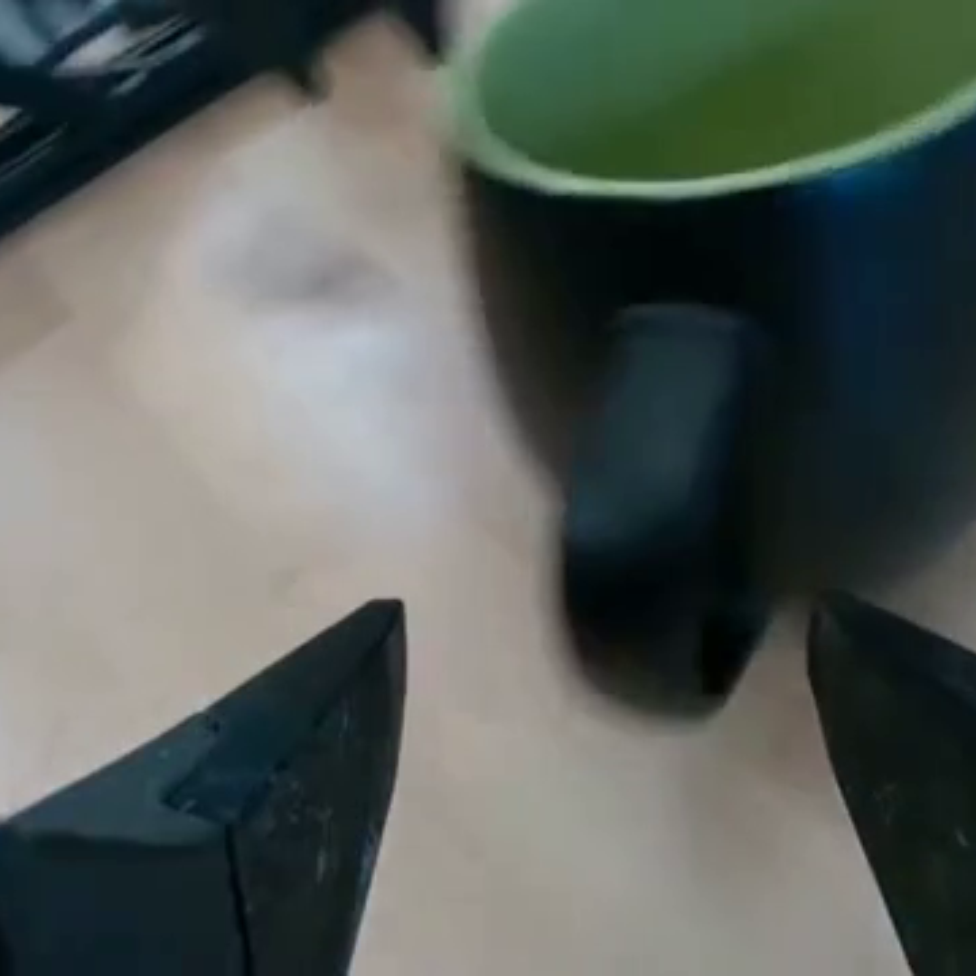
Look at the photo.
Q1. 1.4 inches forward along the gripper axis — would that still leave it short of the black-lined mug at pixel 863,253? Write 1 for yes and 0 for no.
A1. 0

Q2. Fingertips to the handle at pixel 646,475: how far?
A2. Around 0.9 inches

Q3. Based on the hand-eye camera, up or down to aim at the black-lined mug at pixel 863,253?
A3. Up

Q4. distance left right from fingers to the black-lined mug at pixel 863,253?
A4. Right: 1.2 inches

